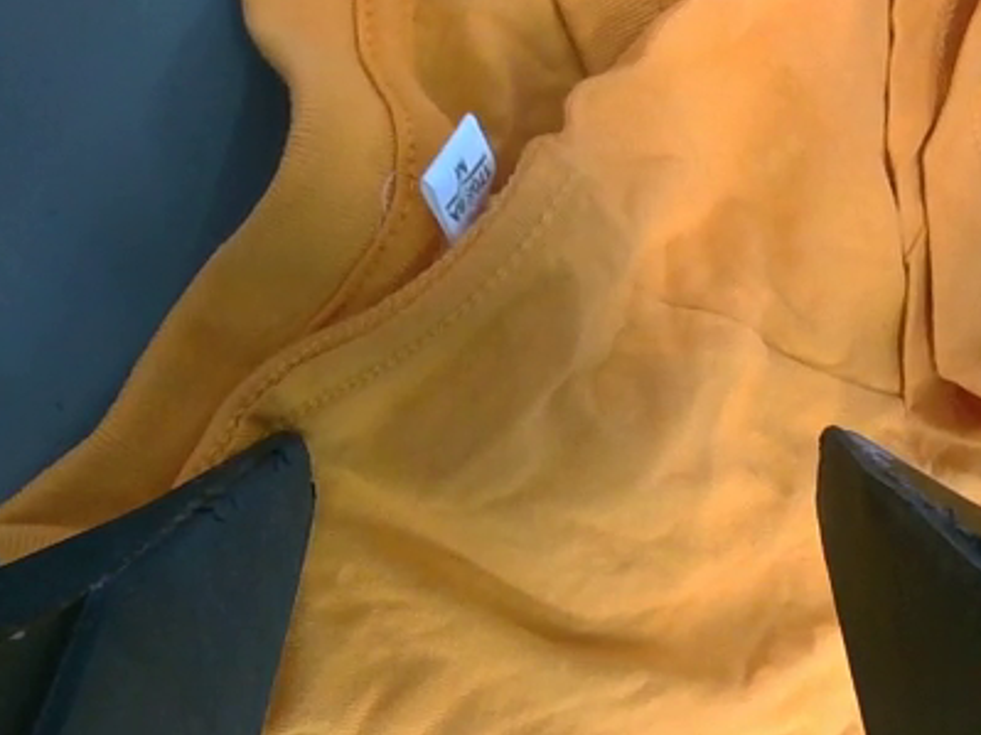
Gripper needs clearance from the orange cloth seen at x=888, y=74. Right or left? -> Left
The orange cloth seen at x=888, y=74 stays put; if you carried the little white size tag seen at x=456, y=183 there, would you move it right or left across the image? -> Right
